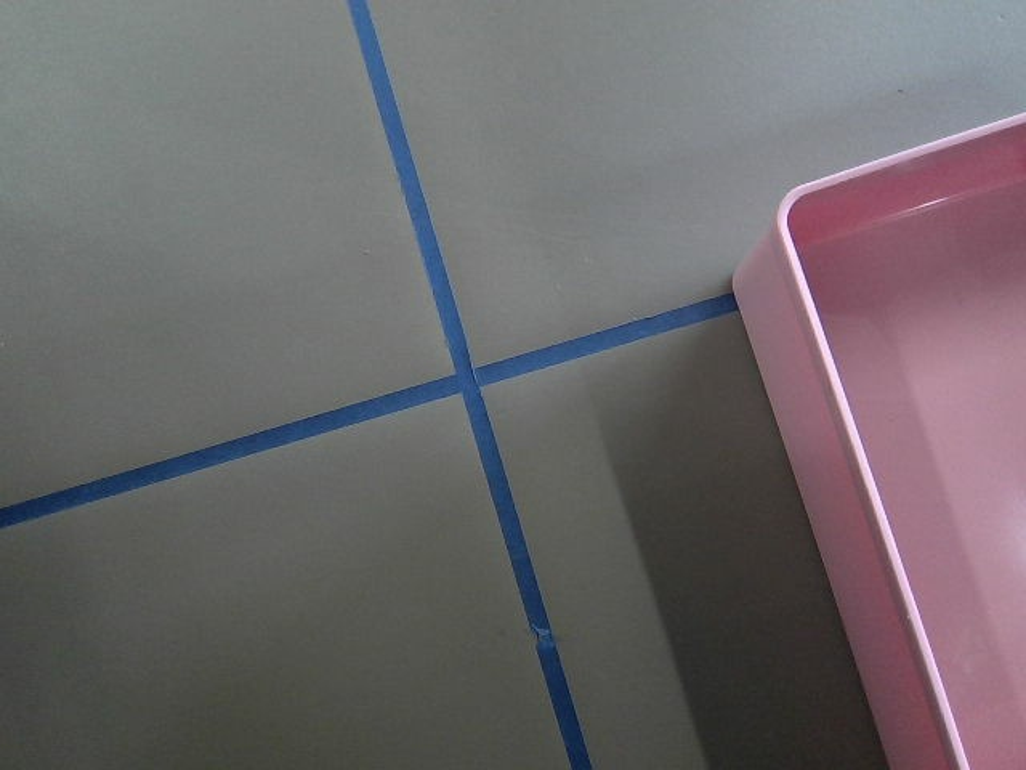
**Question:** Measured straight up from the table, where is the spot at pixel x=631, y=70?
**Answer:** 0.0 cm

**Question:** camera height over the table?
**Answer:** 39.0 cm

